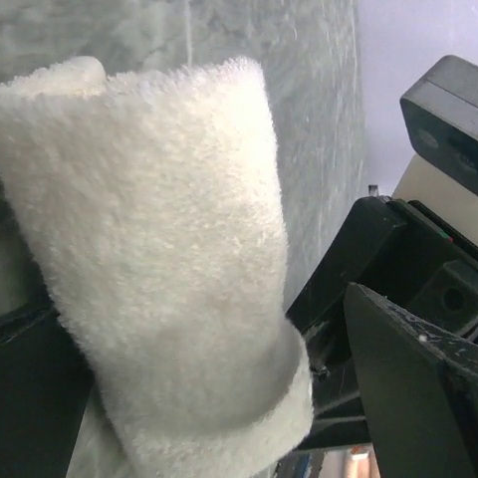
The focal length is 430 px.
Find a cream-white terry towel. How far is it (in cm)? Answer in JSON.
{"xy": [133, 153], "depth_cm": 8.9}
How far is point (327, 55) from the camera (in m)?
0.41
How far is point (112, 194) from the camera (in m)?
0.09
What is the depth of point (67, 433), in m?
0.12
